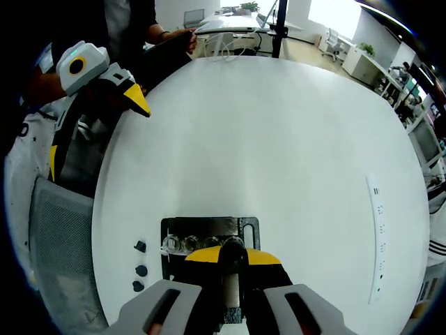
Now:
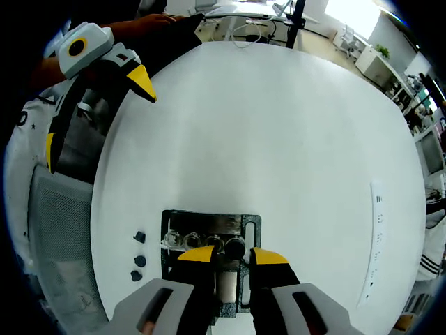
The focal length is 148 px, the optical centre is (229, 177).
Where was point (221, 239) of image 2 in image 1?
[220, 240]
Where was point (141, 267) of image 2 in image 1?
[143, 277]
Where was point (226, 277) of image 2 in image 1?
[229, 280]
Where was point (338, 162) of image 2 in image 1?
[330, 160]
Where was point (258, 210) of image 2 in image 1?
[255, 212]
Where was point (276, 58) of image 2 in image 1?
[263, 68]
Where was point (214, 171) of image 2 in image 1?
[210, 178]
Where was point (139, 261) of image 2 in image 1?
[140, 270]
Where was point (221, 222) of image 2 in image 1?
[218, 224]
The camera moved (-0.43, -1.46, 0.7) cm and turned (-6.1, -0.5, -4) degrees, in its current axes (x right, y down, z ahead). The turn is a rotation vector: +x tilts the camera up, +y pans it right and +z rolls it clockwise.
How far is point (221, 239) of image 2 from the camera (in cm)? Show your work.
Same point in image 1: (220, 240)
Lens distortion: small
Corrected for the turn = (220, 240) rotated by (6.1, 0.5, 4) degrees = (218, 221)
Parallax in y = 221 - 239 = -18 px
Pixels from centre = 221 - 177 = 44 px
Depth = (focal length * move down - pixels from centre * move ahead) / parallax = (148 * (-1.46) - 44 * 0.7) / (-18) = (-216.08 - 30.8) / (-18) = -246.88 / (-18) = 13.7 cm
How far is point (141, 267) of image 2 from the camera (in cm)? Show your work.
Same point in image 1: (143, 277)
Lens distortion: too large to triangulate
Depth by eye: about 17.0 cm
